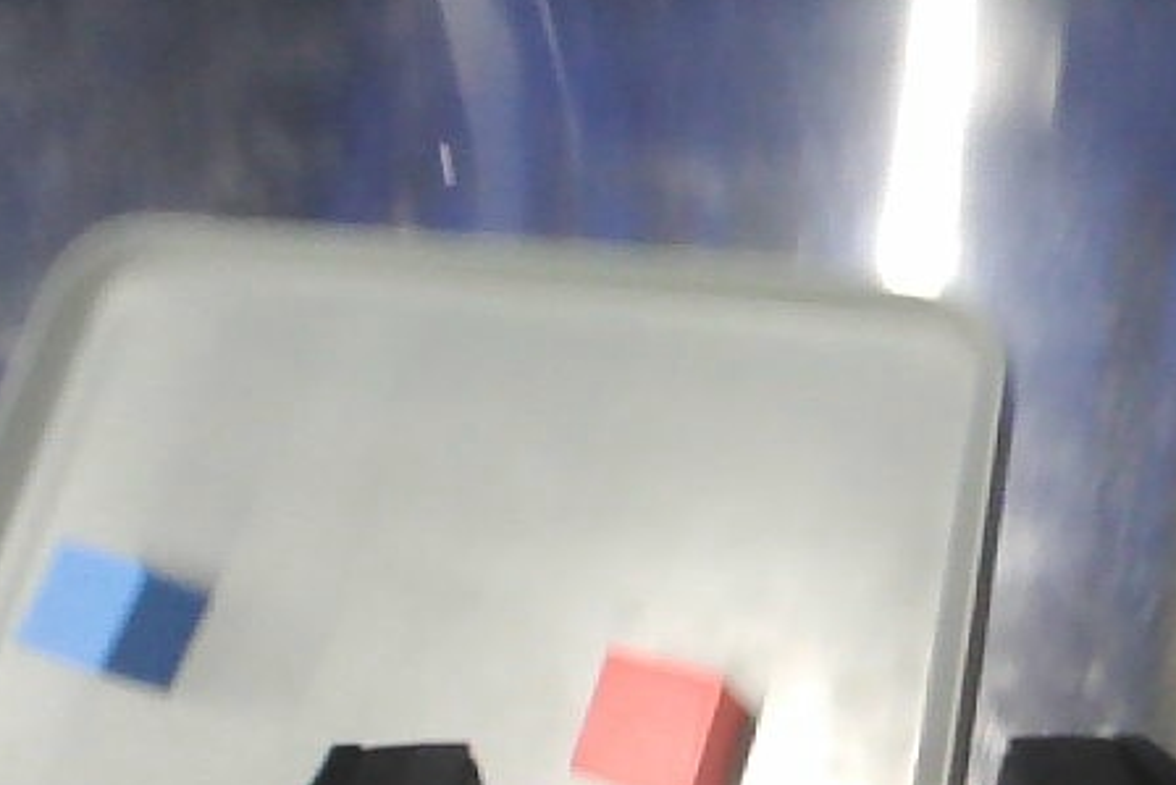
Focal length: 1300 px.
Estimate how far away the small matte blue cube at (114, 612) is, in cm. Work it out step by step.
Physical span ≈ 3.3 cm
Endpoints: (90, 668), (137, 562)
Span in pixels = sqrt((137 - 90)^2 + (668 - 562)^2) = 116 px
Distance from the camera = focal length * physical span / span in pixels = 1300 * 3.3 / 116 = 37.0 cm
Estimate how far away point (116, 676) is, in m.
0.40
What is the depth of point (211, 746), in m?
0.41
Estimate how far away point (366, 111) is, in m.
0.49
